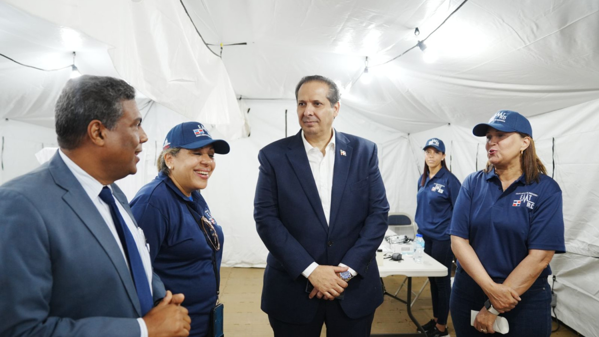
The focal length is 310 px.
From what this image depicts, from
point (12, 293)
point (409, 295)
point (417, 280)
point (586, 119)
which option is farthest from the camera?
point (417, 280)

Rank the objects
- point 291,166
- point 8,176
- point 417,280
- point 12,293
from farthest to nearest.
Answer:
point 417,280
point 8,176
point 291,166
point 12,293

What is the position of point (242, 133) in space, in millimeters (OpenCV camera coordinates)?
(-937, -565, 5082)

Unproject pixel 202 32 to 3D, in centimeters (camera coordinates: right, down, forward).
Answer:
(-84, -119, 272)

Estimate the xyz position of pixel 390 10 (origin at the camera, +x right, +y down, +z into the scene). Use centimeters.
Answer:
(59, -103, 202)

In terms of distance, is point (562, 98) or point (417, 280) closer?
point (562, 98)

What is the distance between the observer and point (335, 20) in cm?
224

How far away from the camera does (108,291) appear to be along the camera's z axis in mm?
773

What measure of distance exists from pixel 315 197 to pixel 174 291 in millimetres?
738

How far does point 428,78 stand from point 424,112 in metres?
1.24

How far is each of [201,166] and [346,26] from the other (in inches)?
61.5

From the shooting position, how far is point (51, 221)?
700 millimetres

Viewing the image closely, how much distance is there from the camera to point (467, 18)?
1968 mm

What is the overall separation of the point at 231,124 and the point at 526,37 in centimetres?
223

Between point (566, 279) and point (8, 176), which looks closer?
point (566, 279)

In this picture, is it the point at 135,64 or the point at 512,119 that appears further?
the point at 512,119

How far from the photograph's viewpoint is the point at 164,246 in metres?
1.33

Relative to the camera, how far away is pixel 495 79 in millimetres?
2617

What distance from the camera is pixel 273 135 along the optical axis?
5625 millimetres

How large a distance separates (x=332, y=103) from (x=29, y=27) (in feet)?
6.77

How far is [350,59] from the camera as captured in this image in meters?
3.24

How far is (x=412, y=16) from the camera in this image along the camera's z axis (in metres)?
2.08

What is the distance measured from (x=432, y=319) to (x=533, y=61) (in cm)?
259
